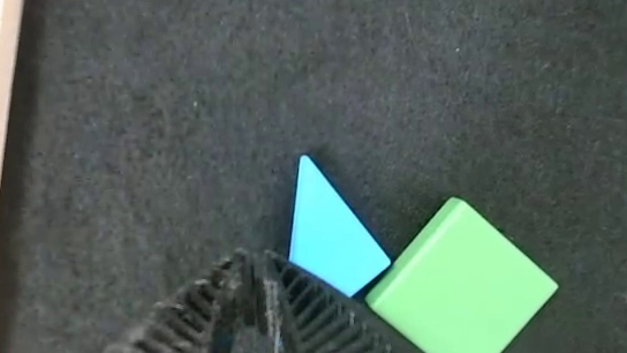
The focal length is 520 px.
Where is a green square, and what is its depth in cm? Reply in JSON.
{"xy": [462, 291], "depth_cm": 13.4}
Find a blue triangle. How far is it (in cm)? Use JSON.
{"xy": [332, 245], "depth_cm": 13.0}
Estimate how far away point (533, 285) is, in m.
0.14
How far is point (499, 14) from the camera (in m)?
0.13
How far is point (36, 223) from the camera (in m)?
0.13
